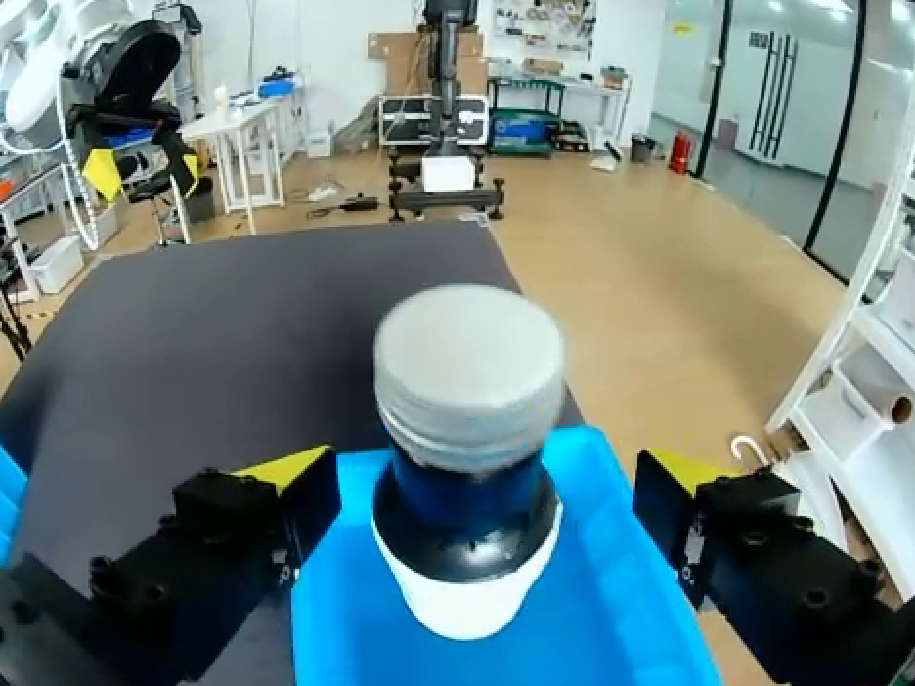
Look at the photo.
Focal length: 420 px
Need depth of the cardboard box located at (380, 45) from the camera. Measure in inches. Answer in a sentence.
The camera is 124.0 inches from the cardboard box located at (380, 45).
